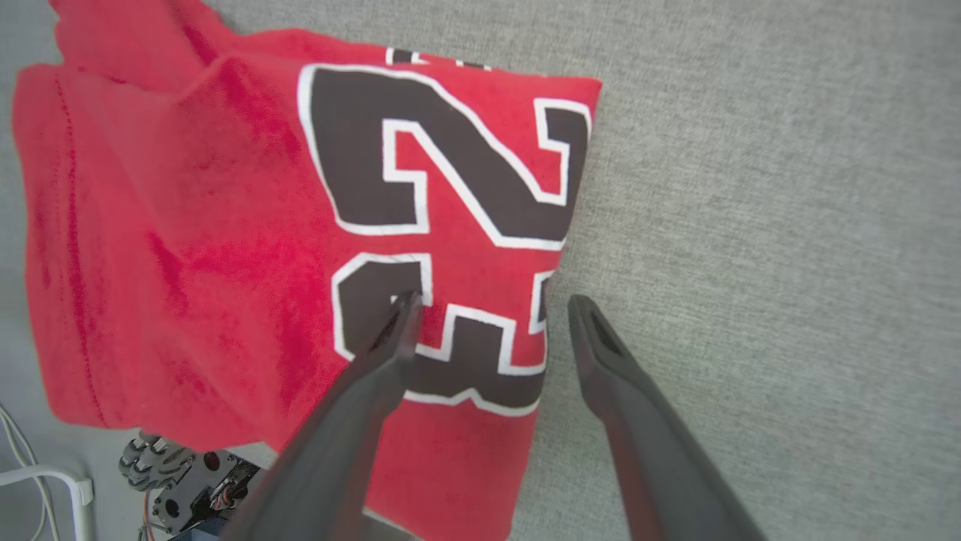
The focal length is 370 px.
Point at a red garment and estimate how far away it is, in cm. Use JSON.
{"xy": [265, 188], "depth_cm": 12.2}
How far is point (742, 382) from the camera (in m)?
0.114
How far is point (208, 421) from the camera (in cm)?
14.1
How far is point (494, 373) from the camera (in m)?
0.101
